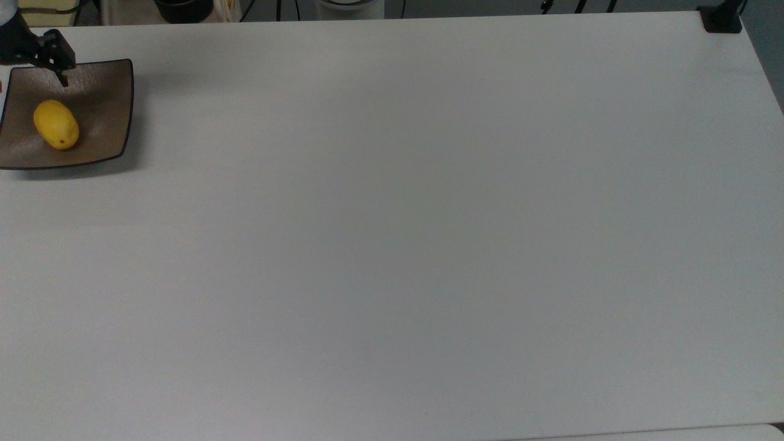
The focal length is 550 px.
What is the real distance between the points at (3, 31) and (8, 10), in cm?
3.2
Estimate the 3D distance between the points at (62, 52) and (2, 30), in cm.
8.8
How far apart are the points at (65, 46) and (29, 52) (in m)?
0.047
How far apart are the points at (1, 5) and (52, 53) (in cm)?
14.1
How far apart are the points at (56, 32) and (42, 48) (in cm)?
4.5
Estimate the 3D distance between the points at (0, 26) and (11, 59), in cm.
9.0
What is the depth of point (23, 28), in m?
0.739
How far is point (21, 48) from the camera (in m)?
0.768
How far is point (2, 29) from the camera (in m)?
0.707
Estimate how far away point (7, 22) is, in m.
0.708
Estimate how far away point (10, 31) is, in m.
0.719
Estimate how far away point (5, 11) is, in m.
0.689
